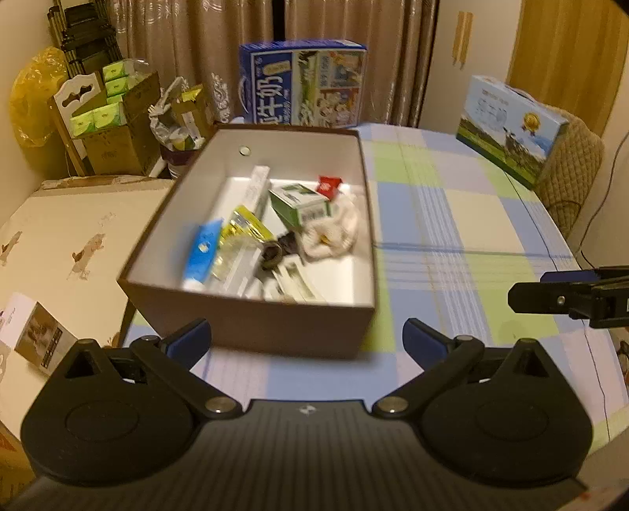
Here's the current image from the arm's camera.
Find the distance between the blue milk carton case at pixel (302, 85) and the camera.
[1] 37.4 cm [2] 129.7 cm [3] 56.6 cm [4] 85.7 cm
3

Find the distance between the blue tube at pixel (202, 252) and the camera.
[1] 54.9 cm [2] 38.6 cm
2

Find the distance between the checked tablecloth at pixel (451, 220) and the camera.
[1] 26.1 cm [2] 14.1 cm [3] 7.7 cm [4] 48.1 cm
4

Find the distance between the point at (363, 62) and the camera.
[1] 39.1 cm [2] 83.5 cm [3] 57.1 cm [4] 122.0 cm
3

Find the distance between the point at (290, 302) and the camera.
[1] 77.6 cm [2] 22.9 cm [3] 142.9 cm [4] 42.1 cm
2

